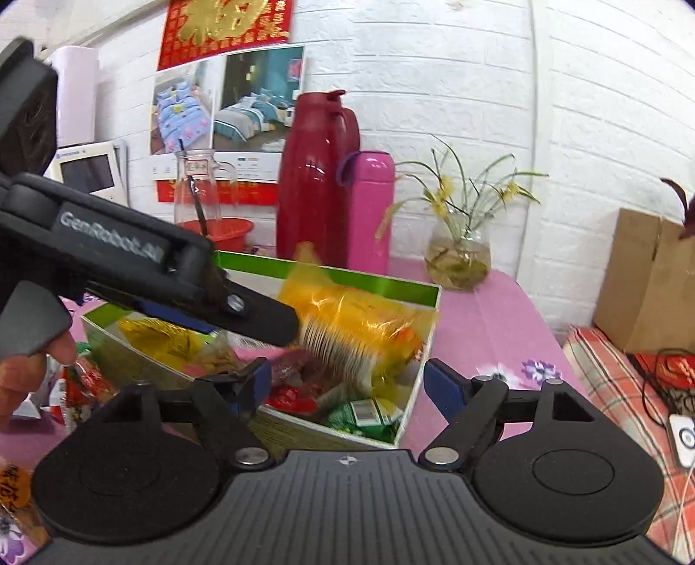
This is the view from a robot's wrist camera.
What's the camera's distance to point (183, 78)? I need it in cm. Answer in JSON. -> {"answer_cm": 55.4}
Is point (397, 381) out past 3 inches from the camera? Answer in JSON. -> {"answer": true}
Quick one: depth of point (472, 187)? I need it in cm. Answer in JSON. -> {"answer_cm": 53.4}
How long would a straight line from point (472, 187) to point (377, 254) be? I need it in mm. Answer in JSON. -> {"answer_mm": 235}
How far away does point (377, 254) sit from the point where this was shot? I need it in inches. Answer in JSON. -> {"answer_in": 18.1}
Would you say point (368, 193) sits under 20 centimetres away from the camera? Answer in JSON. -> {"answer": false}
